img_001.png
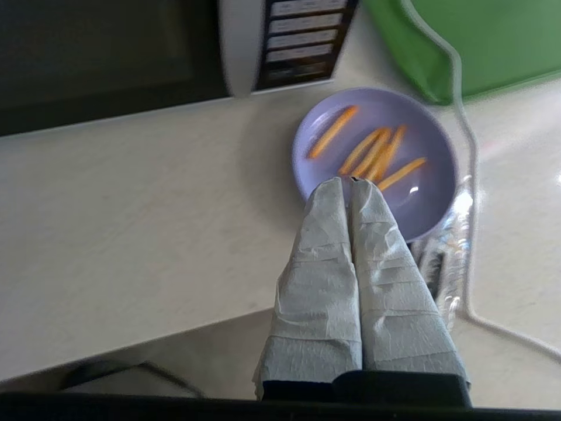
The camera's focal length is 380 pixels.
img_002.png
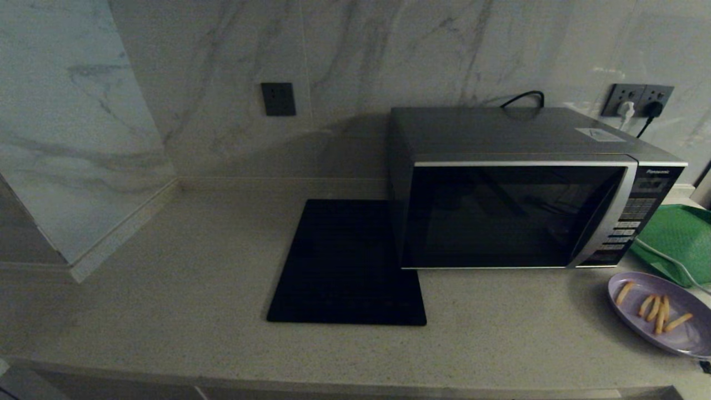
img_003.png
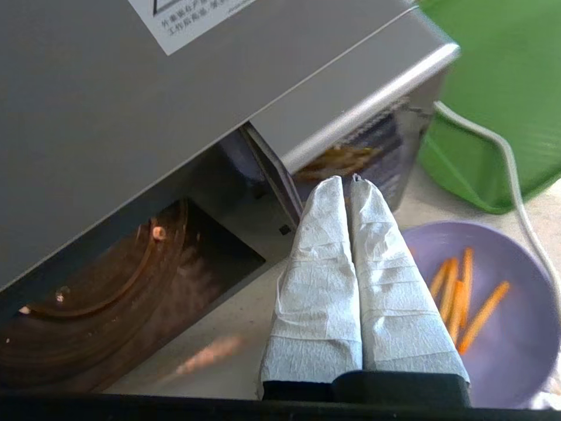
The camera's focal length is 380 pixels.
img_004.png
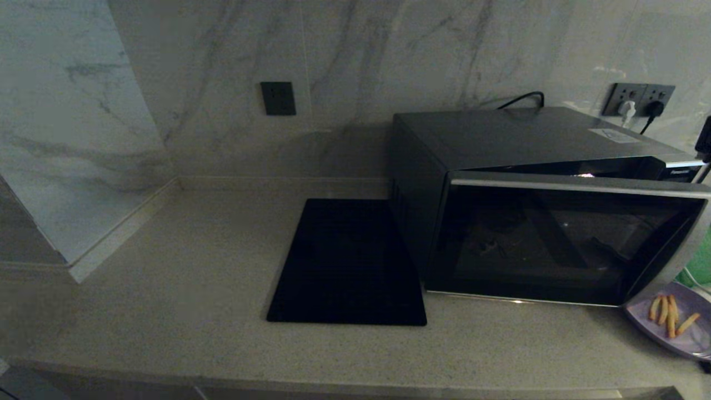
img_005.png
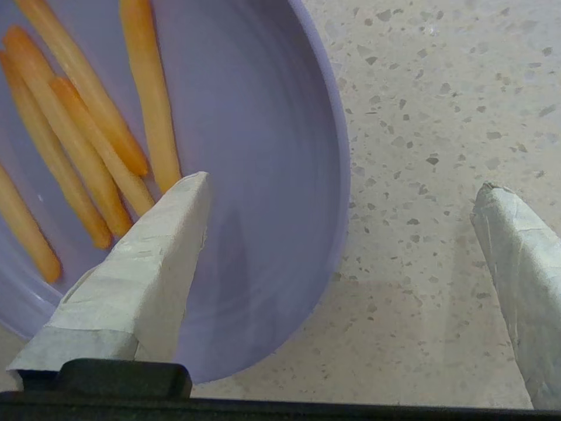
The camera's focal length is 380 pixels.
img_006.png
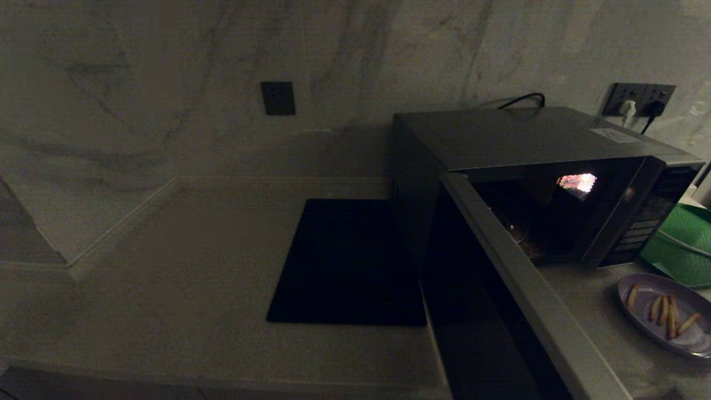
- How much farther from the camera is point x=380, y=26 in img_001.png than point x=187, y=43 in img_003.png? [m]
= 0.32
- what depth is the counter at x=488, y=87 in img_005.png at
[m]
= 0.12
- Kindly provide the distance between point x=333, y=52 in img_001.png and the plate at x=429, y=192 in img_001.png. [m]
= 0.19
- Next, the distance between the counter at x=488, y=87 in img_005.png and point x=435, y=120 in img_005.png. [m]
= 0.02
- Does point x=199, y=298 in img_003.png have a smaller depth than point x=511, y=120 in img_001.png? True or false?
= true
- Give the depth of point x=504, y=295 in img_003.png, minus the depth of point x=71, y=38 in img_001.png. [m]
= 0.06
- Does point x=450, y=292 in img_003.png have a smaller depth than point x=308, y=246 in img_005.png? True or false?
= false
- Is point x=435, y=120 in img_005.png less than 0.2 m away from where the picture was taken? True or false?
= true
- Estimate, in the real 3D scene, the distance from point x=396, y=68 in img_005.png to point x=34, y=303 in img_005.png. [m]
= 0.20
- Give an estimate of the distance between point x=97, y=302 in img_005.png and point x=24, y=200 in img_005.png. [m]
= 0.14
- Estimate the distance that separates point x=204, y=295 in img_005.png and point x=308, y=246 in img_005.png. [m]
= 0.06
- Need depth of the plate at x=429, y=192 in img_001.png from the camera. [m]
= 0.43
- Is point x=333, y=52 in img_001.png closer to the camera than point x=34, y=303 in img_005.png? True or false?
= false
